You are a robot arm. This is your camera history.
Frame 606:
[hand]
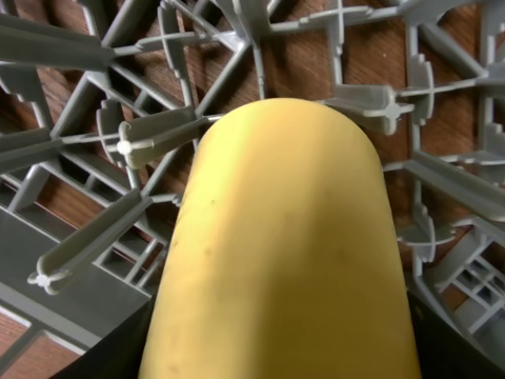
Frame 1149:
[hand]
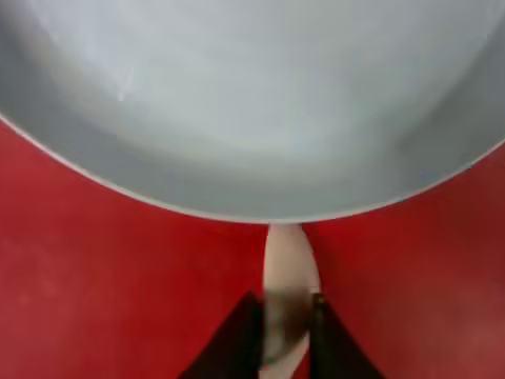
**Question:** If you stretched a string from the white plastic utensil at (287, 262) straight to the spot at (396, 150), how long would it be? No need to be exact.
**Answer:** ~4 cm

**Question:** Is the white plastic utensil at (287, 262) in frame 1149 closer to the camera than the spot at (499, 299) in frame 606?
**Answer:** yes

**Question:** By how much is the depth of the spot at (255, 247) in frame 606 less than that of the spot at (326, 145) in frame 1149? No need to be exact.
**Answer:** 3 cm

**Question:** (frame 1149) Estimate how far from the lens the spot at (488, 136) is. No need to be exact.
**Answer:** ~8 cm

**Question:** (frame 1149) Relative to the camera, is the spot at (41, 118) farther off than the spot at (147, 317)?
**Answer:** no

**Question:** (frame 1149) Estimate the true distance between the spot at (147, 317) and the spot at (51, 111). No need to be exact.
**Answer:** ~7 cm

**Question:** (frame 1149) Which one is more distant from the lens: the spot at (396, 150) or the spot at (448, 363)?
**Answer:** the spot at (448, 363)

